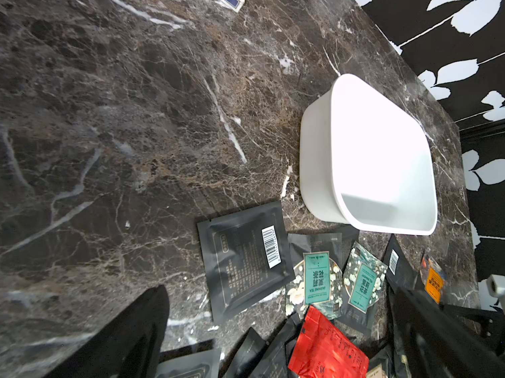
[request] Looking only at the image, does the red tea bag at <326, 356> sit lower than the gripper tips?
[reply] Yes.
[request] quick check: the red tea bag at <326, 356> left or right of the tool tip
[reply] From the hand's current position, the red tea bag at <326, 356> is to the right.
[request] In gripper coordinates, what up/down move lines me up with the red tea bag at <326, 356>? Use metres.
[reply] For the arm to point straight at the red tea bag at <326, 356>, its up/down shift in gripper coordinates is 0.161 m down.
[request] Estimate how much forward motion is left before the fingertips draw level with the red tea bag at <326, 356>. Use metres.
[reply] The approach depth from the fingertips to the red tea bag at <326, 356> is about 0.057 m.
